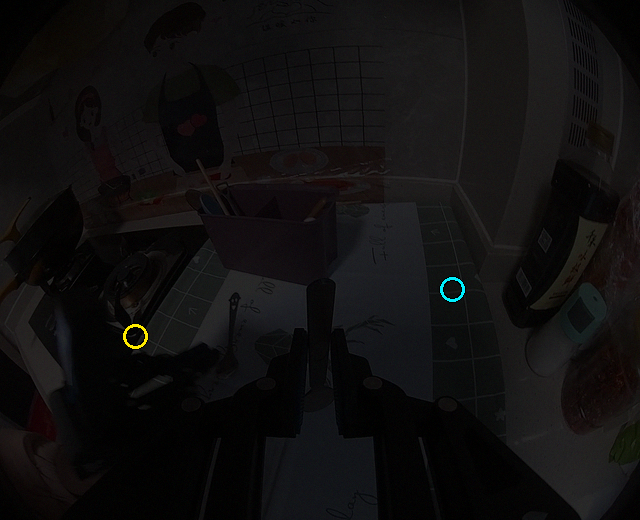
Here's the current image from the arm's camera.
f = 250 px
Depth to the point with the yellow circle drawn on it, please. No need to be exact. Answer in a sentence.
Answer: From the viewpoint of this photo, the point with the yellow circle drawn on it is 292 mm away.
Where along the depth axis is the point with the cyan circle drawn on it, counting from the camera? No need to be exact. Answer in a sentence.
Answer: The estimated depth of the point with the cyan circle drawn on it from the camera is 293 mm.
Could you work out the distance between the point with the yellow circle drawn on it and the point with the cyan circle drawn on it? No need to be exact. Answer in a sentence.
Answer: The direct distance between the point with the yellow circle drawn on it and the point with the cyan circle drawn on it works out to 466 mm.
